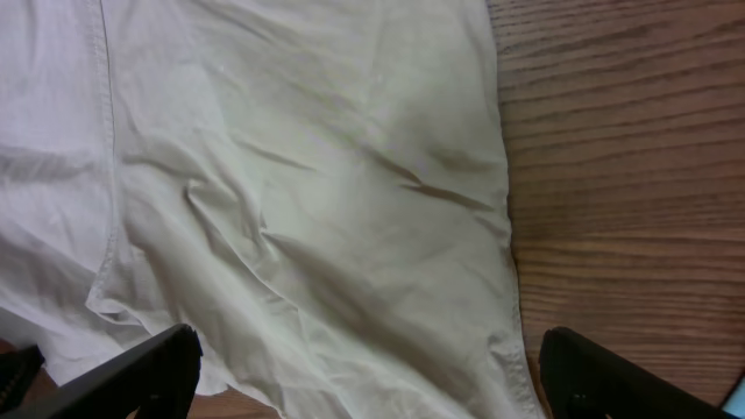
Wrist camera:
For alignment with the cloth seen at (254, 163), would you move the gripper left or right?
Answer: left
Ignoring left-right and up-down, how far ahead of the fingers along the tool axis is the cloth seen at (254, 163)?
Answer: 189 millimeters
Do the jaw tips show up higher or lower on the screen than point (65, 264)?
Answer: lower
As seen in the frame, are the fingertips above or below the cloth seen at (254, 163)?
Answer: below
